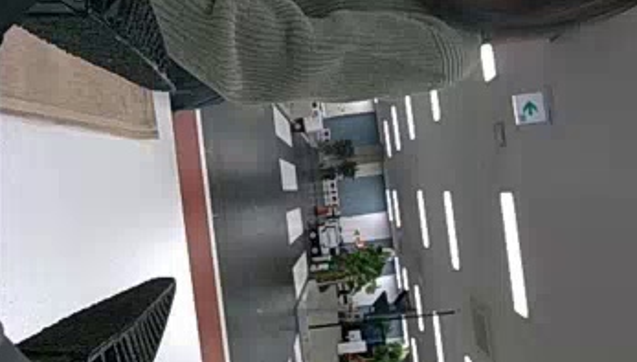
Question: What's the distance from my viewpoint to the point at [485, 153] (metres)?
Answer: 4.495 metres.

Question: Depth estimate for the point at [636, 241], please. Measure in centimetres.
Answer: It's roughly 224.4 centimetres from the lens.

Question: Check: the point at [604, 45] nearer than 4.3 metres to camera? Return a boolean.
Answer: True

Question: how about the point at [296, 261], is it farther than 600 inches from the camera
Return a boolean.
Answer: False

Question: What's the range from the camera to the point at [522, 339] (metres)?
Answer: Approximately 4.080 metres.

